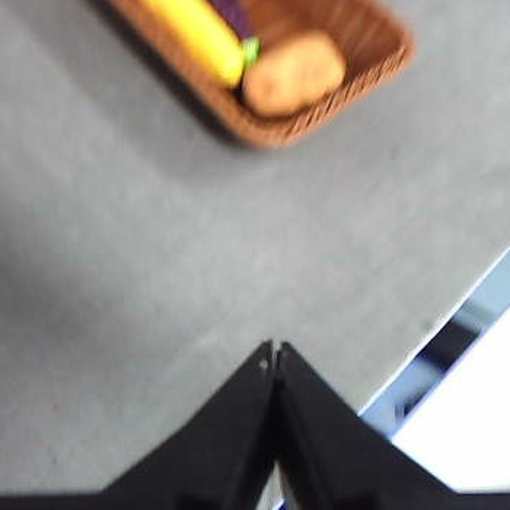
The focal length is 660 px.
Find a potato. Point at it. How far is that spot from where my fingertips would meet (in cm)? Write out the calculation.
Where the fingertips would meet: pixel (274, 364), depth ≈ 13.3 cm
Potato: pixel (295, 73), depth ≈ 53.0 cm
Forward = object depth − fingertip depth = 53.0 − 13.3 = 39.7 cm
Right of the fingertips ≈ 1.6 cm
Down from the fingertips ≈ -15.3 cm
Straight-line distance = √(forward² + right² + down²) = √(39.7² + 1.6² + (-15.3)²) = 42.6 cm
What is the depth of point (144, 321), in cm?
46.9
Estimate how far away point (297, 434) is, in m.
0.094
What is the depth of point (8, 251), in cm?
47.1
